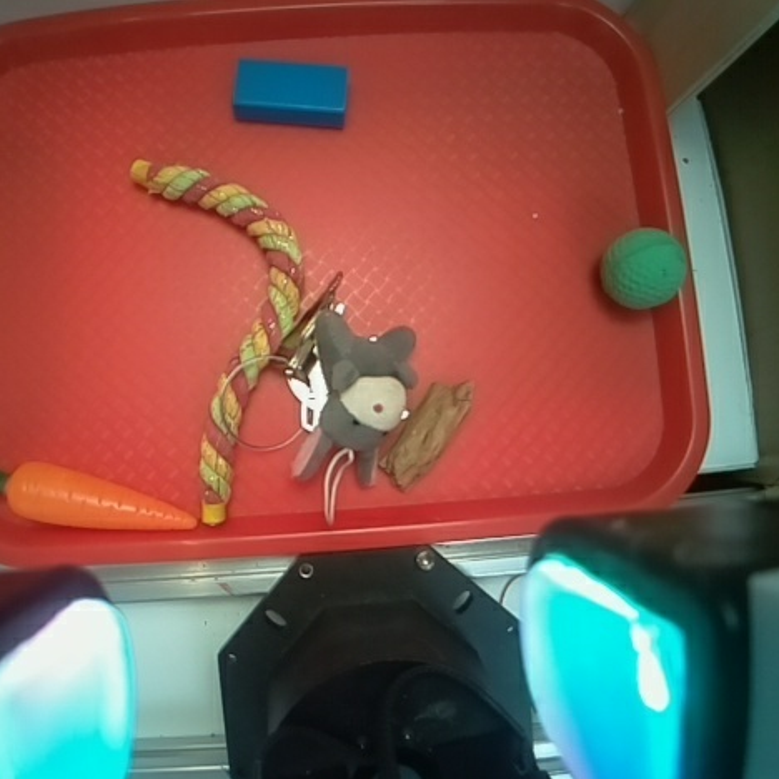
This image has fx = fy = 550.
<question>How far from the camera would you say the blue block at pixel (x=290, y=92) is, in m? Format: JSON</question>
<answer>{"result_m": 0.301}</answer>
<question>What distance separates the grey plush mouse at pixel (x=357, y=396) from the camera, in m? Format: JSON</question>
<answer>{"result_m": 0.274}</answer>
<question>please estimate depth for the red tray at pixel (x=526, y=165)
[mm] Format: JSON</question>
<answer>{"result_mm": 313}</answer>
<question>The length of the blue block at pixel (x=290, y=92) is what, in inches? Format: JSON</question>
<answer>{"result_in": 2.5}</answer>
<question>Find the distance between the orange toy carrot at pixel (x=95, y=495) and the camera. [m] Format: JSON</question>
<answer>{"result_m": 0.282}</answer>
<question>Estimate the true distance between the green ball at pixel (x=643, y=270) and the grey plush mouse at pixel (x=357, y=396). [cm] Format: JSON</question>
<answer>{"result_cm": 16.6}</answer>
